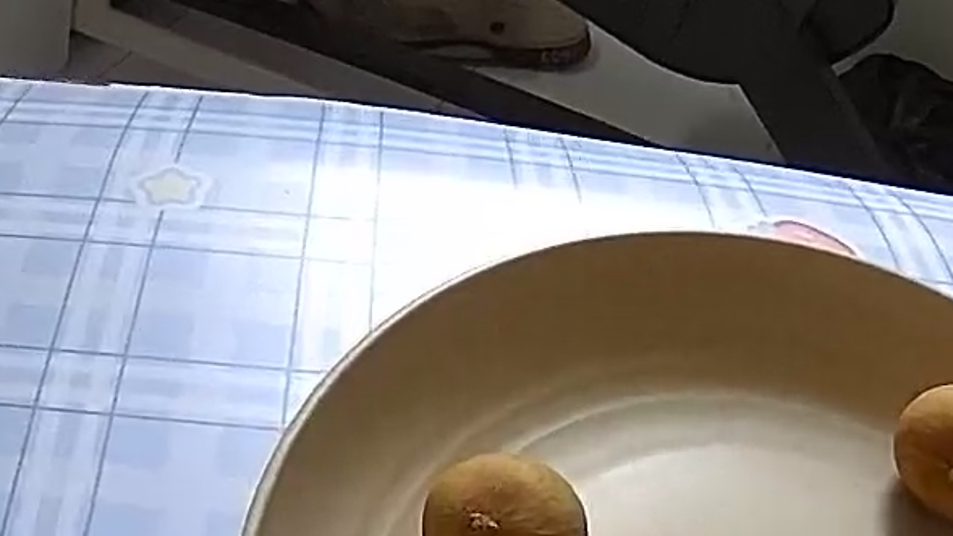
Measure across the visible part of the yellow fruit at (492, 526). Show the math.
Actual size ≈ 2.8 cm
Endpoints: (421, 526), (586, 526)
Apparent size = 586 - 421 = 165 px
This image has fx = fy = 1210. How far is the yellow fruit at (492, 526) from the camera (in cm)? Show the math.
Distance = focal length · actual size / apparent size = 1210 · 2.8 / 165 = 20.5 cm
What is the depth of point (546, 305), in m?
0.239
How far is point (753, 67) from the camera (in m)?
0.930
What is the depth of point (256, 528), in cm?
18.9
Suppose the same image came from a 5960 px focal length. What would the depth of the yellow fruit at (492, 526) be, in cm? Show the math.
Distance = focal length · actual size / apparent size = 5960 · 2.8 / 165 = 101.1 cm
